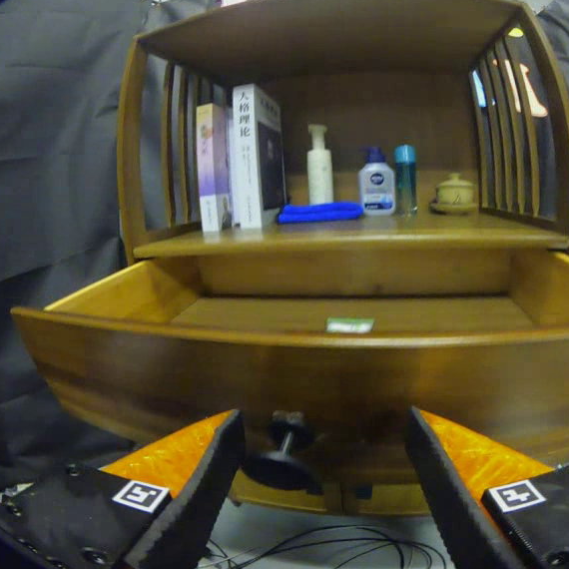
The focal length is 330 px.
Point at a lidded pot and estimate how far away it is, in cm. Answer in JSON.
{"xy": [454, 193], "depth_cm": 52.0}
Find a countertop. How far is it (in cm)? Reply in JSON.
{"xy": [364, 233], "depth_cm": 35.6}
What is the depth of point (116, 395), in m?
0.171
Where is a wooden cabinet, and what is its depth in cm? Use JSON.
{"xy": [344, 115], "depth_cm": 58.9}
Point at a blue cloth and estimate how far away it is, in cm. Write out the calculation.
Position in the image: (320, 212)
Edge pixels: (278, 215), (363, 209)
Size in the image = sqrt((363 - 278)**2 + (215 - 209)**2) = 85 px
Actual size ~ 13.5 cm
Distance from the camera = focal length * actual size / size in the image = 330 * 13.5 / 85 = 52.4 cm
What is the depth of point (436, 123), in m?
0.570
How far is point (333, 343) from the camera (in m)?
0.134
